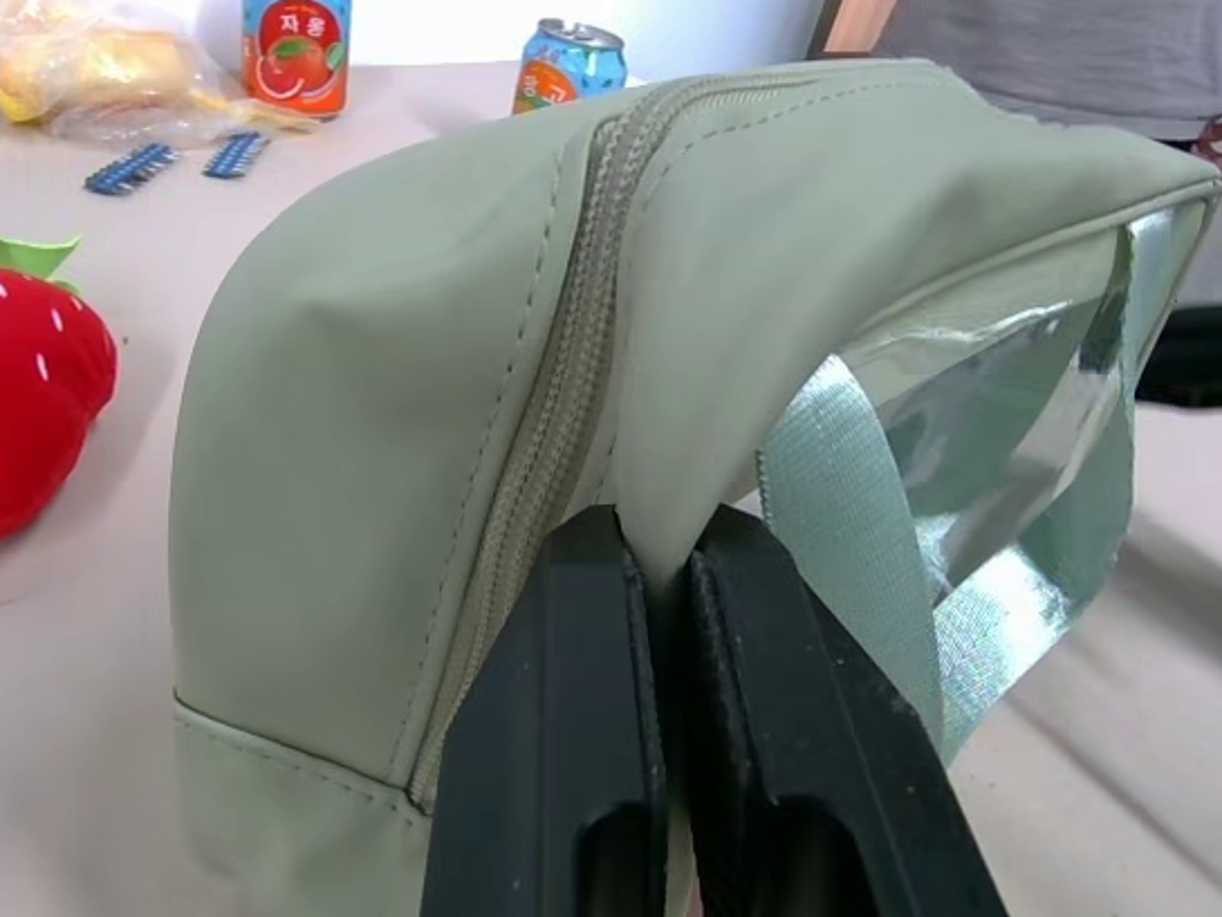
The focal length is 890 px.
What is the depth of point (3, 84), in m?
0.425
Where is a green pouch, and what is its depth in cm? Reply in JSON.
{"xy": [859, 281], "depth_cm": 8.8}
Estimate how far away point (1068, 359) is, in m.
0.164
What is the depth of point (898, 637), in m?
0.108
